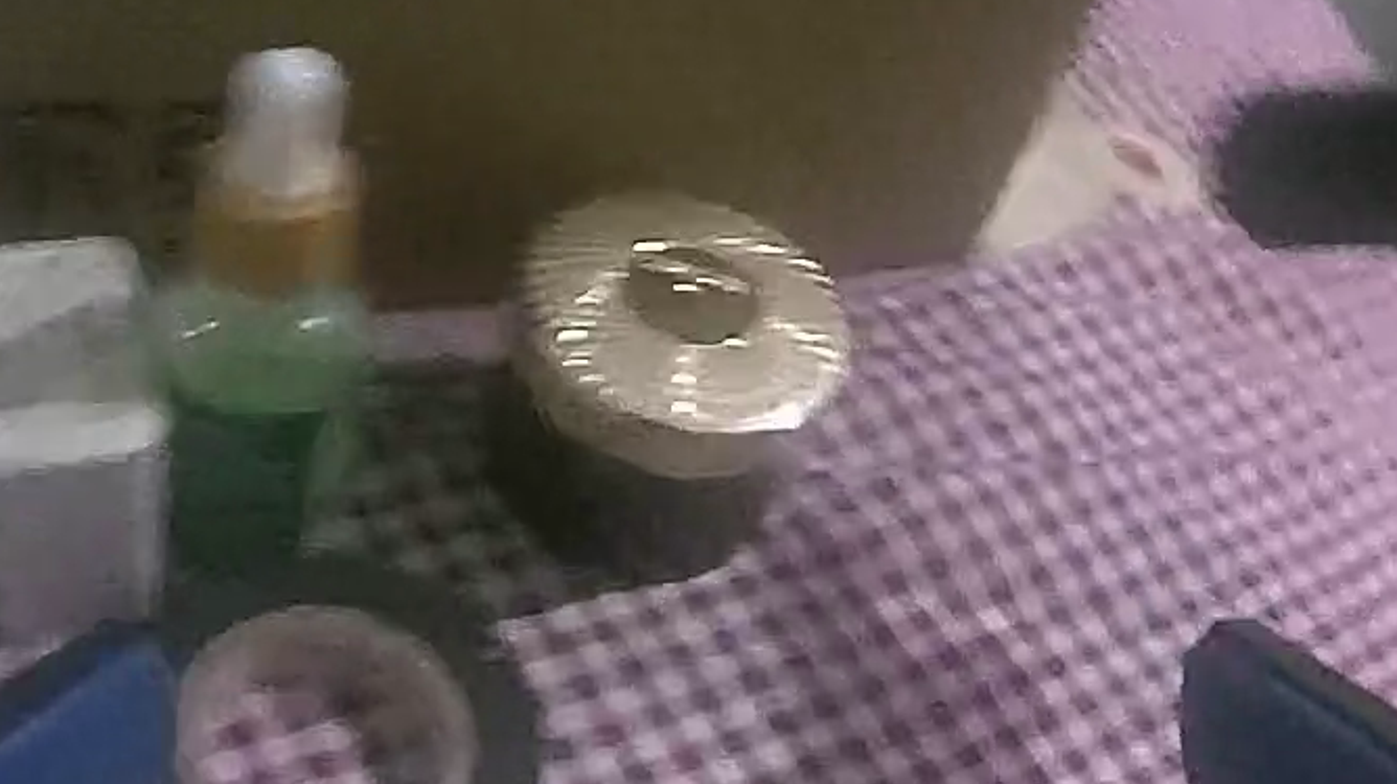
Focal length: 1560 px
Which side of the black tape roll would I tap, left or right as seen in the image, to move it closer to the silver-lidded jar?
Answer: left
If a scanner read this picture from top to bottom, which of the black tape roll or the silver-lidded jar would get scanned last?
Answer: the black tape roll
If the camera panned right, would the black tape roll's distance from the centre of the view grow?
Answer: yes
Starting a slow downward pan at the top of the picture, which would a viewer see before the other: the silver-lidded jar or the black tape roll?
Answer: the silver-lidded jar
